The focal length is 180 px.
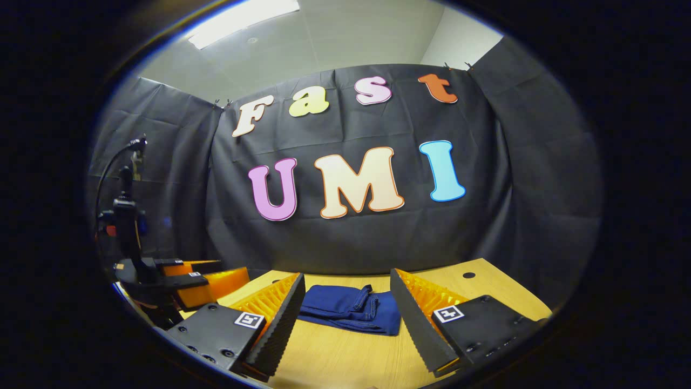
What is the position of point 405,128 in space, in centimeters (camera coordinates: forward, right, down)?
(71.7, 27.7, -37.6)

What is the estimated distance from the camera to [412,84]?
2.349 feet

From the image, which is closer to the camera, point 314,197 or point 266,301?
point 266,301

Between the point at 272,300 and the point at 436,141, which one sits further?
the point at 436,141

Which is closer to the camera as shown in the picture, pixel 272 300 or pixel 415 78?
pixel 272 300

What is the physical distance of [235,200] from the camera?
0.804 m

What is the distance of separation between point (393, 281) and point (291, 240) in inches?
28.37

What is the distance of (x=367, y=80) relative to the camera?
778 millimetres

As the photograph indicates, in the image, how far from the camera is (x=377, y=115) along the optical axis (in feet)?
2.446

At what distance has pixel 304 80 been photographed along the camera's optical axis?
810mm

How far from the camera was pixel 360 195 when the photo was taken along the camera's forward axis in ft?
2.362

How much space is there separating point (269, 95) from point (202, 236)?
110.4 cm

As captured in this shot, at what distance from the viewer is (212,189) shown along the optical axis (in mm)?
832

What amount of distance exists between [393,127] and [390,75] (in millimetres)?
458

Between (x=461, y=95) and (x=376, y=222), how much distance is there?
0.978m

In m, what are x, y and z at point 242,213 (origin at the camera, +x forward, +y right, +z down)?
(0.806, -0.562, 0.091)

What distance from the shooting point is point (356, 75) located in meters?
0.788
